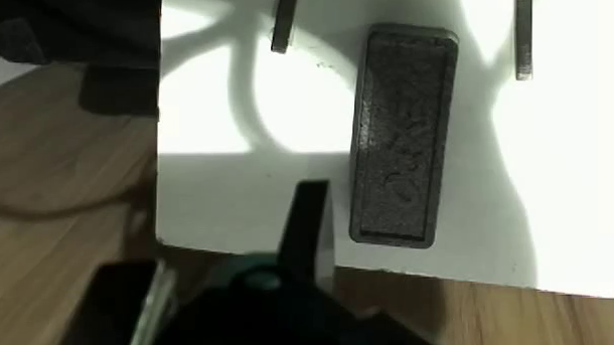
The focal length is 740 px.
Let me know the depth of pixel (206, 147).
(A) 47.4 cm
(B) 10.6 cm
(C) 5.0 cm
(D) 22.4 cm
Answer: (A) 47.4 cm
Let me know the depth of pixel (84, 150).
(A) 53.9 cm
(B) 27.8 cm
(C) 104.2 cm
(D) 14.4 cm
Answer: (C) 104.2 cm
Let me know the depth of pixel (280, 279).
(A) 11.7 cm
(B) 17.6 cm
(C) 7.7 cm
Answer: (A) 11.7 cm
Let me know the depth of pixel (455, 159).
(A) 64.6 cm
(B) 30.0 cm
(C) 44.1 cm
Answer: (C) 44.1 cm
Let me know the depth of pixel (310, 141).
(A) 45.9 cm
(B) 11.5 cm
(C) 23.0 cm
Answer: (A) 45.9 cm
Let me know the depth of pixel (258, 288).
(A) 21.4 cm
(B) 11.5 cm
Answer: (B) 11.5 cm
